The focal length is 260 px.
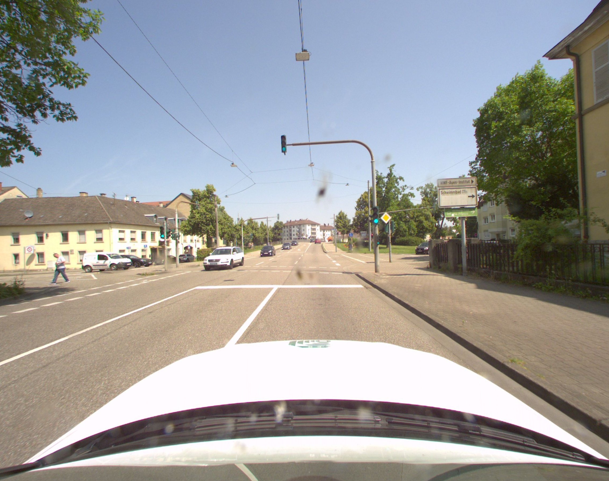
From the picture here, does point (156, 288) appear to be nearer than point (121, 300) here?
No

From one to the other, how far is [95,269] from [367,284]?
2519 centimetres

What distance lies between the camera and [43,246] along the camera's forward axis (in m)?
36.9

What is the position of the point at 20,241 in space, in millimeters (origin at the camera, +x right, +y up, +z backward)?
(-40298, -166, -37101)

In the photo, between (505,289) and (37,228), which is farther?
(37,228)

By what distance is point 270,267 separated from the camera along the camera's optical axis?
16773mm

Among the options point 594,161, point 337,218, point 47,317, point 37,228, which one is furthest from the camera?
point 337,218

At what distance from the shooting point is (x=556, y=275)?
22.9 feet

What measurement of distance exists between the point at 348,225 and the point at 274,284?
215ft

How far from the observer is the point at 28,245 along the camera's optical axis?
122 feet

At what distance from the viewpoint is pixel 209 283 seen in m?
10.3

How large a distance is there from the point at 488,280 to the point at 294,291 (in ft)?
22.1

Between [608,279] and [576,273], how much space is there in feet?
1.88

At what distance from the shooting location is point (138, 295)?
839 centimetres

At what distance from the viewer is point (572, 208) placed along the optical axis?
24.4 feet

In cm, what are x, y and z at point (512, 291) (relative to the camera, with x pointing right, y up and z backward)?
(561, -136, -692)

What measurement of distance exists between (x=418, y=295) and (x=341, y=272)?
6902 millimetres

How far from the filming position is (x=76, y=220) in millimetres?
36699

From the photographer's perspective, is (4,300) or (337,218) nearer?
(4,300)

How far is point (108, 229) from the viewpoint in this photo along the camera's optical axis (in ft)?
119

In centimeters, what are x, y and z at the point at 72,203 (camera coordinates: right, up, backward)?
(-3536, 553, -3978)

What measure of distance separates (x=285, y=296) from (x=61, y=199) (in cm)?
5034

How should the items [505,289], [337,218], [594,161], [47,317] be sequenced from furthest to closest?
[337,218] → [594,161] → [505,289] → [47,317]
